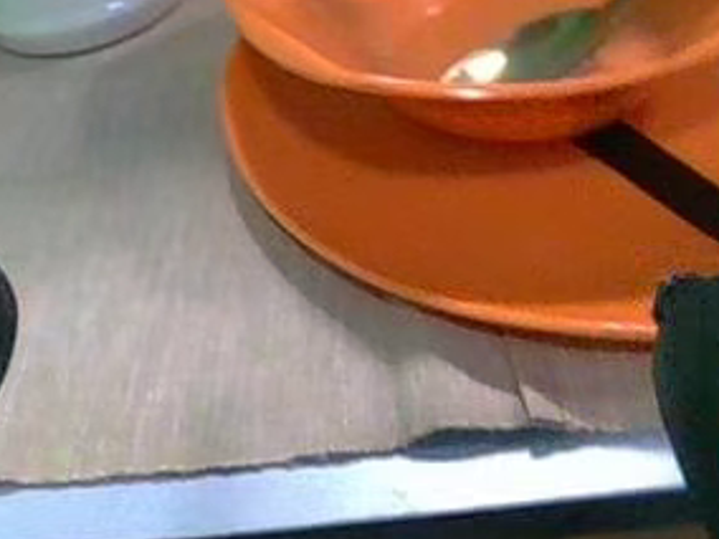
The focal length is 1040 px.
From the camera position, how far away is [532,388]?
10.06 inches

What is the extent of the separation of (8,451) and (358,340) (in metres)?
0.096

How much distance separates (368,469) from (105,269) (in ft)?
0.358

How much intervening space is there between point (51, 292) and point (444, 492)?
134 mm

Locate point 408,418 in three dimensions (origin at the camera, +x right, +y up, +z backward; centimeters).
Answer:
(1.1, -3.6, -25.5)

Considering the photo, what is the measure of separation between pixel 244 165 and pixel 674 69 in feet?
0.411

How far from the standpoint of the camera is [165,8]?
41.7cm

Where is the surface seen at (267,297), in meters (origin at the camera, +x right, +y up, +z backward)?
(-0.026, -0.008, -0.290)

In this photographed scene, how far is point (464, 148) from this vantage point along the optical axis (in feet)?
1.027

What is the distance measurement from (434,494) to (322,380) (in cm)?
4.3

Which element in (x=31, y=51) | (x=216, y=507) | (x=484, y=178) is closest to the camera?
(x=216, y=507)

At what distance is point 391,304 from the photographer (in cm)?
28.0

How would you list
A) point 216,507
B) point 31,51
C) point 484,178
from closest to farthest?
point 216,507, point 484,178, point 31,51

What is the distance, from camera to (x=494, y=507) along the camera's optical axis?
0.237 meters

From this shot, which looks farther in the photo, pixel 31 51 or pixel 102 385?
pixel 31 51

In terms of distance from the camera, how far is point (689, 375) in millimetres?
97

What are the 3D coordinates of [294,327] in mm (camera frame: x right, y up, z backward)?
(-18, -16, -280)

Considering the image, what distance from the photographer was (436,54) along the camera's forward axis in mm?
352

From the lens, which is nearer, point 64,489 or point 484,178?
point 64,489

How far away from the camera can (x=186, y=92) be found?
0.372 m

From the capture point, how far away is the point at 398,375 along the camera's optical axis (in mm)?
265
